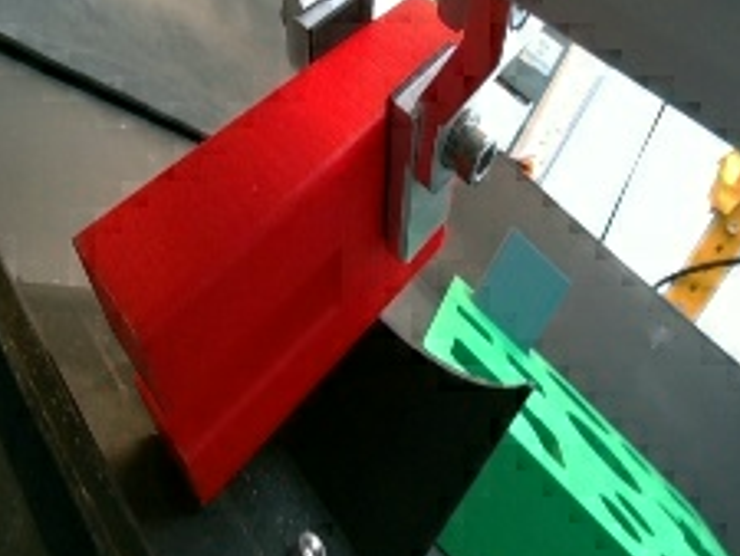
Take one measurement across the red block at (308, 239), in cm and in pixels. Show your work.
True size: about 6.1 cm
Edge pixels: (227, 129), (369, 323)
Size in pixels = sqrt((369 - 227)^2 + (323 - 129)^2) = 240 px
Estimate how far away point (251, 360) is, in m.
0.119
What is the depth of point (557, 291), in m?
0.363
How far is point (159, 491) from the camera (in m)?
0.132
